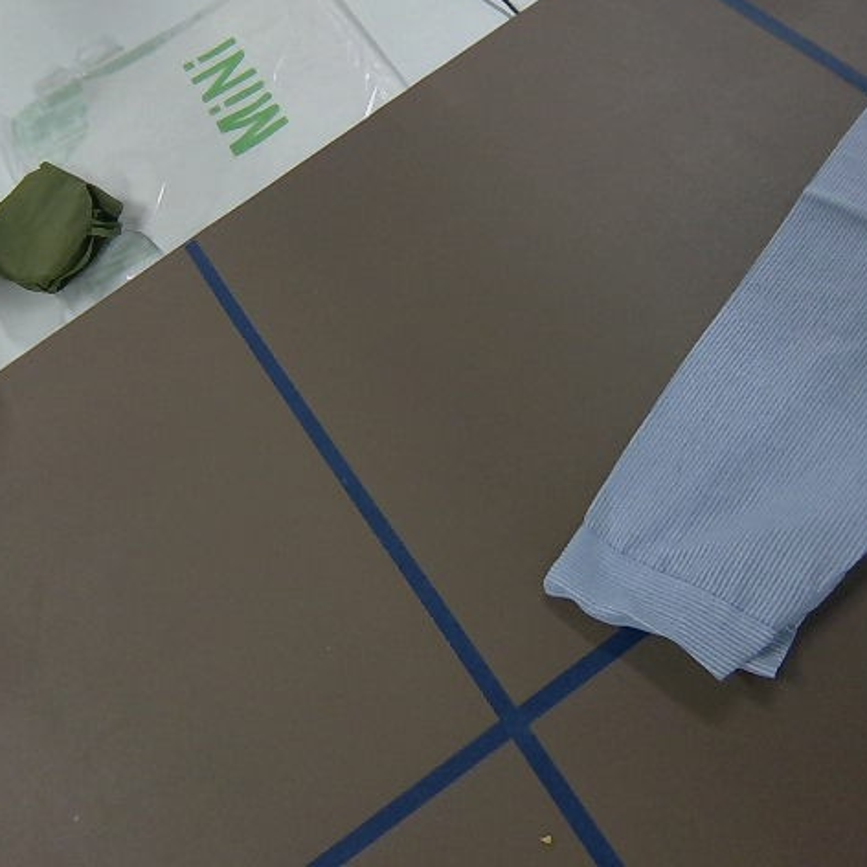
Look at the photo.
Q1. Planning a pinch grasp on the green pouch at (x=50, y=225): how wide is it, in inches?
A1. Roughly 4.3 in.

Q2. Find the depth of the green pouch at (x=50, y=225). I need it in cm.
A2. Roughly 73.2 cm.

